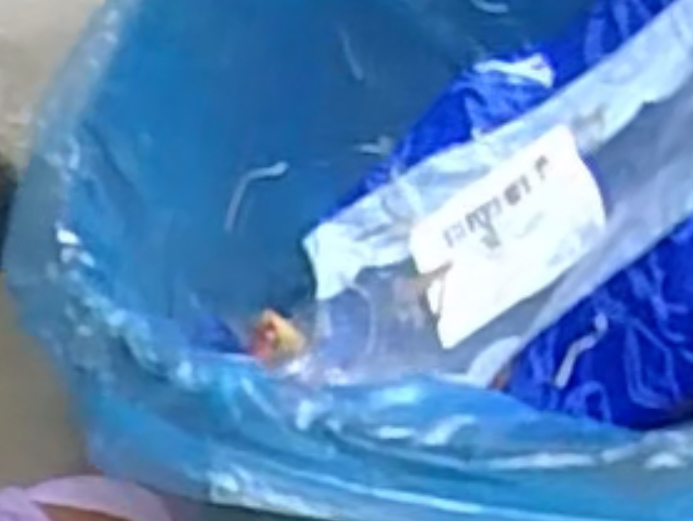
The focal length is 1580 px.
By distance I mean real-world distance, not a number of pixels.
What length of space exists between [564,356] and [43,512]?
0.301 metres

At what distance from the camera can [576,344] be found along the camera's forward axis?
1.520 ft

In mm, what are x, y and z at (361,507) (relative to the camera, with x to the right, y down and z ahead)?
(4, 63, 409)

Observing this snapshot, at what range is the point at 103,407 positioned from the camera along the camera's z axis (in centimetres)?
43.9

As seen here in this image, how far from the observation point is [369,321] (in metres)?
0.563

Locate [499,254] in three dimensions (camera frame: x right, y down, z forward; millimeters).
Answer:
(51, -2, 541)

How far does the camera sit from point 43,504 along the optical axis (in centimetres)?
69.7

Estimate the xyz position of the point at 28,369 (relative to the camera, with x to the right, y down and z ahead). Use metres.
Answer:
(-0.157, 0.054, 0.774)

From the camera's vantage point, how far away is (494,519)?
0.410m

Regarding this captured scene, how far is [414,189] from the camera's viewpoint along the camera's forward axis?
568 millimetres

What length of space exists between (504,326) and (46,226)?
15.8 cm

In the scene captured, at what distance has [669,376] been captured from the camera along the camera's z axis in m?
0.436

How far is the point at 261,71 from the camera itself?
586 mm

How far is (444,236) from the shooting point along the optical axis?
21.88 inches
